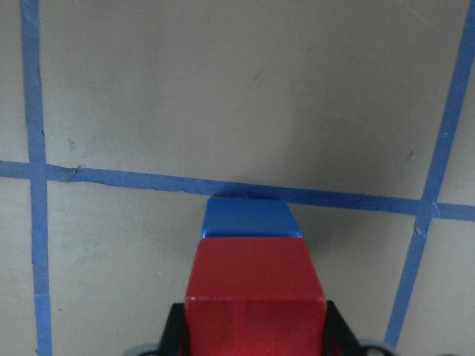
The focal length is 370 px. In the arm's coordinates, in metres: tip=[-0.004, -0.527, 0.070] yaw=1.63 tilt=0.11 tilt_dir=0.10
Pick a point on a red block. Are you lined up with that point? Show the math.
Red block: at (256, 300)
Going straight down, the gripper lands at: (251, 322)
Gap right in the image ≈ 0.000 m
Gap up in the image ≈ 0.028 m
Image right, in the arm's axes = (cos(yaw), sin(yaw)) = (cos(1.63), sin(1.63)) = (-0.059, 0.998)
Image up, in the arm's axes = (-sin(yaw), cos(yaw)) = (-0.998, -0.059)
Move = gap right × image right + gap up × image up = 0.000 × (-0.059, 0.998) + 0.028 × (-0.998, -0.059) = (-0.028, -0.002) m
Goal = tip + move = (-0.004, -0.527) + (-0.028, -0.002) = (-0.032, -0.529) m
Length of the move = √((-0.028)² + (-0.002)²) = 0.028 m
Lined up (within 0.02 m)? 0.028 ≥ 0.02, so no
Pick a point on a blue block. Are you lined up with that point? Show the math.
Blue block: at (230, 217)
Going straight down, the gripper lands at: (251, 322)
Gap right in the image ≈ -0.008 m
Gap up in the image ≈ 0.037 m
Image right, in the arm's axes = (cos(yaw), sin(yaw)) = (cos(1.63), sin(1.63)) = (-0.059, 0.998)
Image up, in the arm's axes = (-sin(yaw), cos(yaw)) = (-0.998, -0.059)
Move = gap right × image right + gap up × image up = -0.008 × (-0.059, 0.998) + 0.037 × (-0.998, -0.059) = (-0.036, -0.010) m
Goal = tip + move = (-0.004, -0.527) + (-0.036, -0.010) = (-0.040, -0.537) m
Length of the move = √((-0.036)² + (-0.010)²) = 0.037 m
Lined up (within 0.02 m)? 0.037 ≥ 0.02, so no
